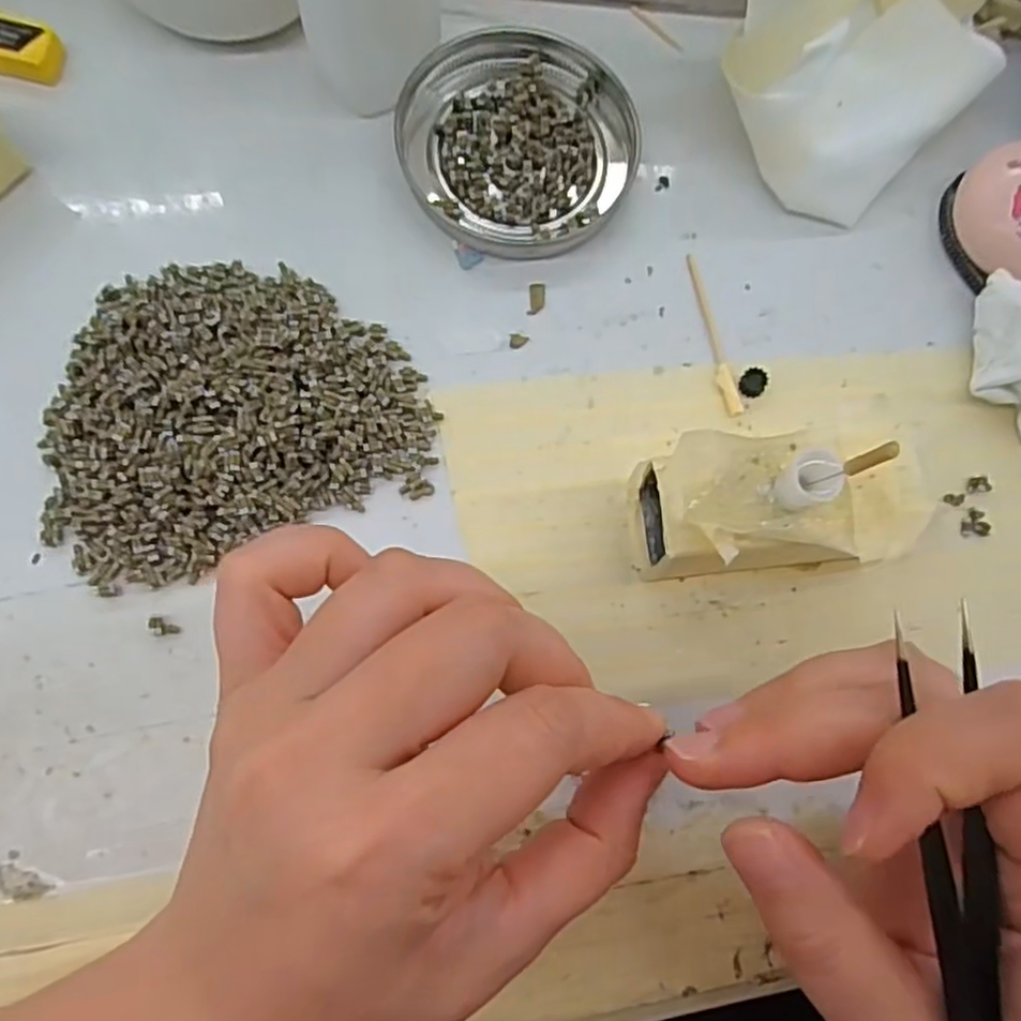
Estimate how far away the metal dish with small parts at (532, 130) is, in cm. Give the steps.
Edge pixels: (394, 144), (641, 144)
Actual span ≈ 8.4 cm
Span in the image = 641 - 394 = 247 px
Focal length ≈ 750 px
Depth = focal length * actual span / span in the image = 750 * 8.4 / 247 = 25.5 cm
